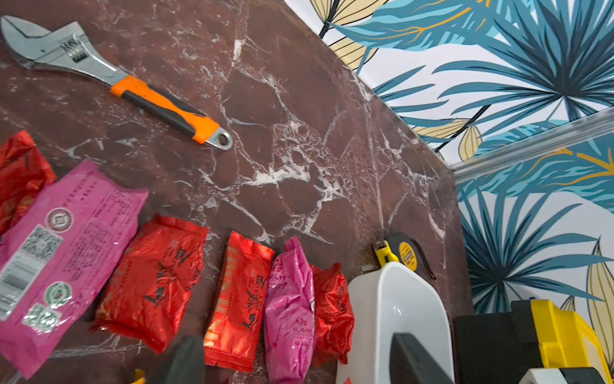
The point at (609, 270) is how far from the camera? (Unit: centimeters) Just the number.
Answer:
63.0
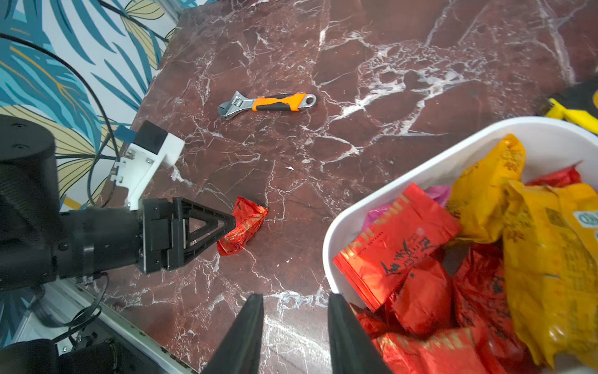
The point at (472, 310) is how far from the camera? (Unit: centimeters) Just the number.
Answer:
15.8
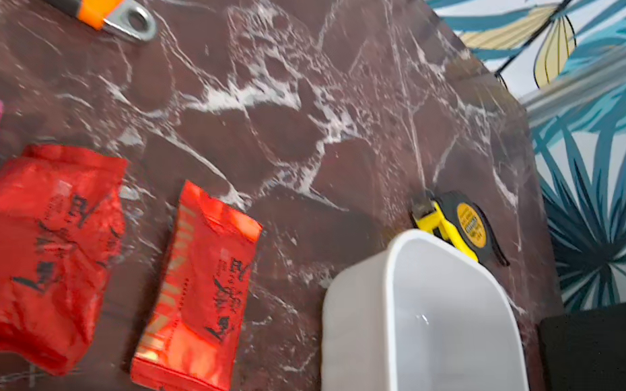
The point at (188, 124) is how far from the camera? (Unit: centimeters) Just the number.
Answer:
27.8
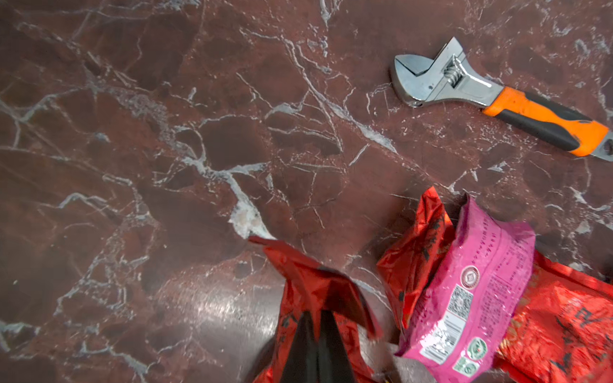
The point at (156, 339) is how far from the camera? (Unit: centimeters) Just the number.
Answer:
17.1
